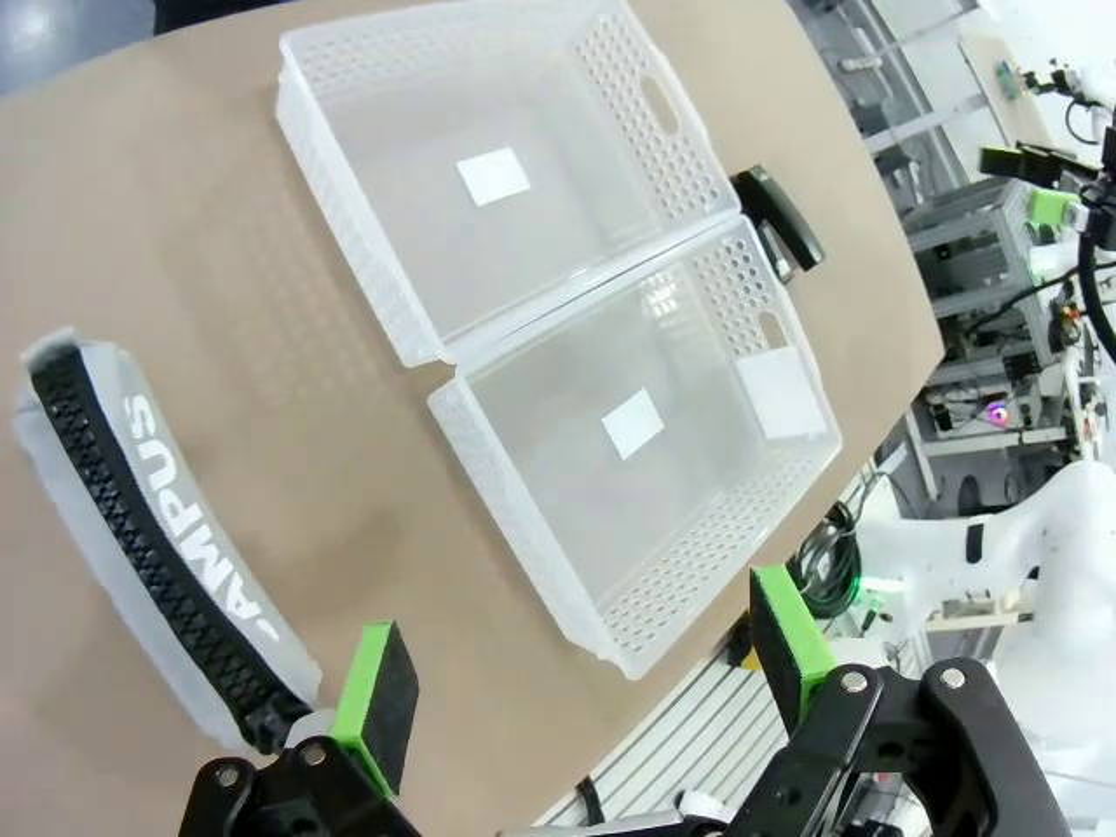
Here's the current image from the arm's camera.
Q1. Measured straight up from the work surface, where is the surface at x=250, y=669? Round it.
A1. 0.09 metres

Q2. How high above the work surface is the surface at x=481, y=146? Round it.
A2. 0.00 metres

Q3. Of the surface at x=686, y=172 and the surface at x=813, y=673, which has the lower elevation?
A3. the surface at x=686, y=172

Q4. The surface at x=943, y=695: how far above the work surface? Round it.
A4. 0.32 metres

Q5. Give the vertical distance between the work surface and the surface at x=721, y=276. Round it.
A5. 0.03 metres

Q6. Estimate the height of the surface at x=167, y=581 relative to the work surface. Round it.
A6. 0.10 metres

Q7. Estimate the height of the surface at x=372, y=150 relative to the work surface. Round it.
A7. 0.00 metres

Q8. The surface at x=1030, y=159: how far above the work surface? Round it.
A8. 0.29 metres

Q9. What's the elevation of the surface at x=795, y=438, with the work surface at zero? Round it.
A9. 0.04 metres

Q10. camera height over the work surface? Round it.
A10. 0.36 metres

